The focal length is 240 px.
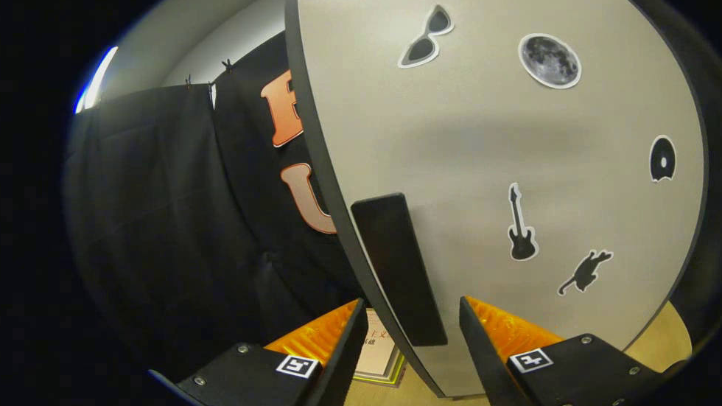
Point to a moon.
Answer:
(550, 60)

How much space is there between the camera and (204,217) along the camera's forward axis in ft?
2.642

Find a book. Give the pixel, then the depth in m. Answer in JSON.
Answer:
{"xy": [377, 356], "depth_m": 0.458}

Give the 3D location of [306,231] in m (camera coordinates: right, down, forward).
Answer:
(-0.194, 0.113, 0.827)

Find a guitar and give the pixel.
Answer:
(520,225)

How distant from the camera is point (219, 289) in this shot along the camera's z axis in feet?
2.514

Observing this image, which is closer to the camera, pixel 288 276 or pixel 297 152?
pixel 297 152

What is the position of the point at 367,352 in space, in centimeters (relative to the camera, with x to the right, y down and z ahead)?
(-0.4, 41.4, 48.1)

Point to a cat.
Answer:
(585, 273)

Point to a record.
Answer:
(663,158)

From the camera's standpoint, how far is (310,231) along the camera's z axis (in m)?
0.818

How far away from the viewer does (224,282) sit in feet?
2.591

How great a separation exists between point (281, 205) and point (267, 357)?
80.3 cm

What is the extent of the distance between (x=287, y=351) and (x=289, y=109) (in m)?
0.768

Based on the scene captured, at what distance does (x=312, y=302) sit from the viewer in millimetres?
924

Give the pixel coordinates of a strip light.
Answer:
(95, 81)

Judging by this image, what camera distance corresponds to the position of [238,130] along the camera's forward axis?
2.723 feet

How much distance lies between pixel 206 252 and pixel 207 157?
1.416ft

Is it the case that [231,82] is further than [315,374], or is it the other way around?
[231,82]

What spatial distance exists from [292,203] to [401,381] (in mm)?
701

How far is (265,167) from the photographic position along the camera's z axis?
814 millimetres

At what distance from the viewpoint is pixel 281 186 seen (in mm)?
806

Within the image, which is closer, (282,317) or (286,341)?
(286,341)
